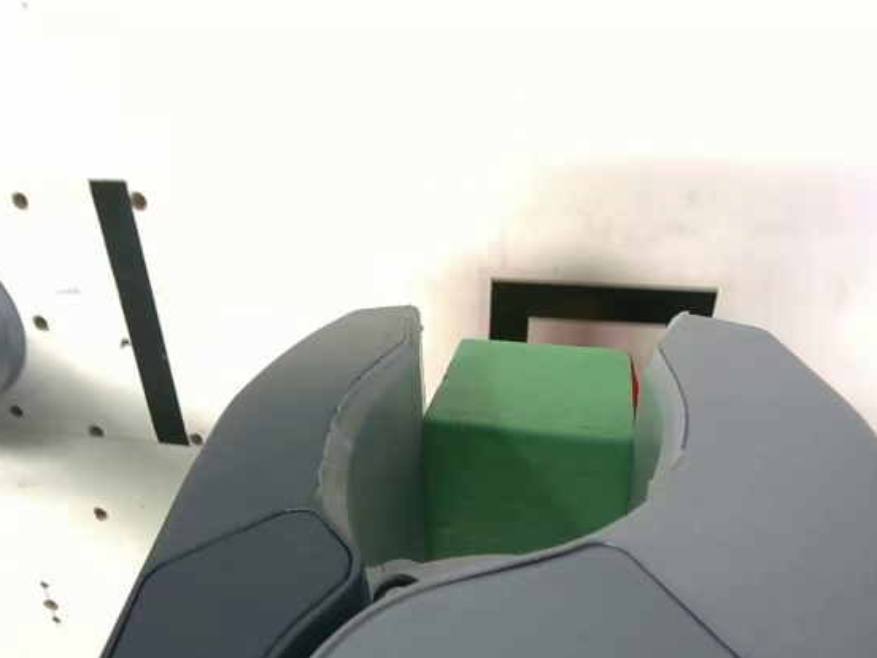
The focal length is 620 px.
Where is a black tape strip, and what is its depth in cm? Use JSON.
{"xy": [112, 201], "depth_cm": 29.4}
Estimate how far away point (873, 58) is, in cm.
21.9
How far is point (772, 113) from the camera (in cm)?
23.2
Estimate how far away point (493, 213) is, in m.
0.27
